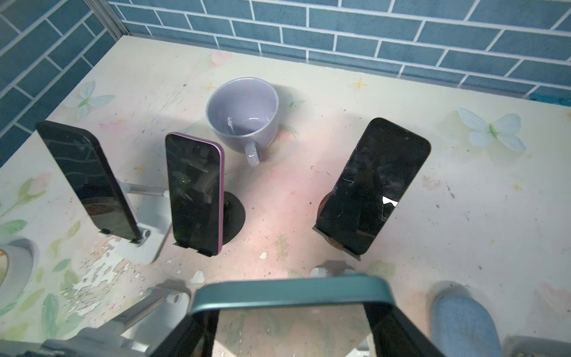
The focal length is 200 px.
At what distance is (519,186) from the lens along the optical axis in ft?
1.06

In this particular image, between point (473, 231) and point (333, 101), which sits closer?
point (473, 231)

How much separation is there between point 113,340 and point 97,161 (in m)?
0.17

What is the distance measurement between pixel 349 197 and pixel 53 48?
731mm

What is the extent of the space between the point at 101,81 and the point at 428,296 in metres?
0.78

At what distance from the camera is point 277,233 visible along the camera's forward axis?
0.32 meters

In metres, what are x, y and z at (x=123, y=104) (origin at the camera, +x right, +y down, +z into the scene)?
(-0.377, -0.174, 0.453)

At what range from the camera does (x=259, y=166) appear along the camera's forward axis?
365 mm

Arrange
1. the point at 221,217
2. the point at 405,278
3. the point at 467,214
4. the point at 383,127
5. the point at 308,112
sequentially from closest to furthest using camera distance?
1. the point at 383,127
2. the point at 221,217
3. the point at 405,278
4. the point at 467,214
5. the point at 308,112

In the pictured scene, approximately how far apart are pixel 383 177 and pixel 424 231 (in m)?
0.14

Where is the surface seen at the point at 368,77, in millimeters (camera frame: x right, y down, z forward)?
(169, -221, 435)

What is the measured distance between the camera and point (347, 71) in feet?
1.46

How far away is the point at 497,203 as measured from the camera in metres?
0.31

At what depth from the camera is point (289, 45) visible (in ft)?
1.57

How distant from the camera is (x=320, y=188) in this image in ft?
1.12

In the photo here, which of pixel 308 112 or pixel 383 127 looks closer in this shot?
pixel 383 127

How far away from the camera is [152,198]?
350 mm
